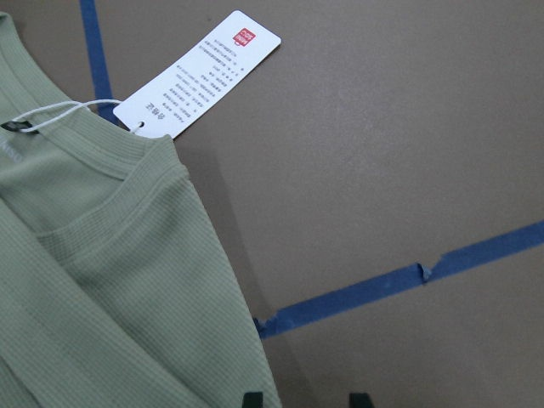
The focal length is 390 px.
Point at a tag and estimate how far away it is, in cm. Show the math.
Pixel: (191, 85)
Opposite edges: (136, 129), (262, 27)
Span in pixels = sqrt((262 - 136)^2 + (129 - 27)^2) = 162 px
Physical span ≈ 9.8 cm
Distance from the camera = focal length * physical span / span in pixels = 390 * 9.8 / 162 = 23.6 cm
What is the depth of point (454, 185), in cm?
19.2
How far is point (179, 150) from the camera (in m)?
0.21
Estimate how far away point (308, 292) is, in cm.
17.7
